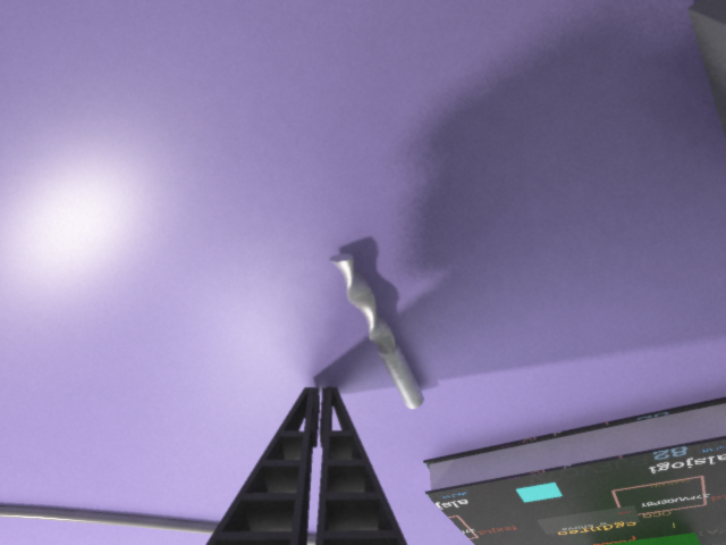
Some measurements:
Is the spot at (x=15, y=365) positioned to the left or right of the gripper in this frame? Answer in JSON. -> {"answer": "left"}
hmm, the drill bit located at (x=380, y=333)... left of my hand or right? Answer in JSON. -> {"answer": "right"}
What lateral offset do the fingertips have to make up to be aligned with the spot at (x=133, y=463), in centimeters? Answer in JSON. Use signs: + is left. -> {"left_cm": 7.9}
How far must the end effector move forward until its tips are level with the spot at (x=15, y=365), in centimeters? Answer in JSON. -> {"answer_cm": 0.7}
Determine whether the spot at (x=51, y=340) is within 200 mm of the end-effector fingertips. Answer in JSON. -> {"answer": true}
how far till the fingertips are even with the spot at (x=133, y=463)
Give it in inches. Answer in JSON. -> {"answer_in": 0.4}
